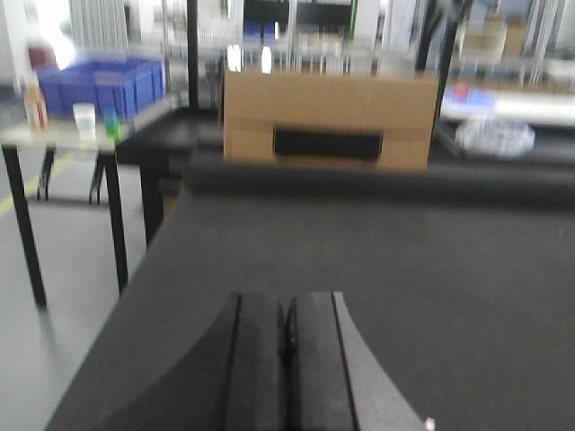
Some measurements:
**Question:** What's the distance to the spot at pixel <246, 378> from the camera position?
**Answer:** Approx. 3.0 in.

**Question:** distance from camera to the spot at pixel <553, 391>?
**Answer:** Approx. 20.8 in.

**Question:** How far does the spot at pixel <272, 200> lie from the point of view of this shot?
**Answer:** Approx. 38.3 in.

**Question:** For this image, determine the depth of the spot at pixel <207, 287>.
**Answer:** Approx. 26.6 in.

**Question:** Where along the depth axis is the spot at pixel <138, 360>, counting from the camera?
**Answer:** Approx. 21.4 in.

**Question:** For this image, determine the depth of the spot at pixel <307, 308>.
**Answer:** Approx. 3.8 in.

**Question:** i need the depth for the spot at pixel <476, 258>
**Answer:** Approx. 31.3 in.

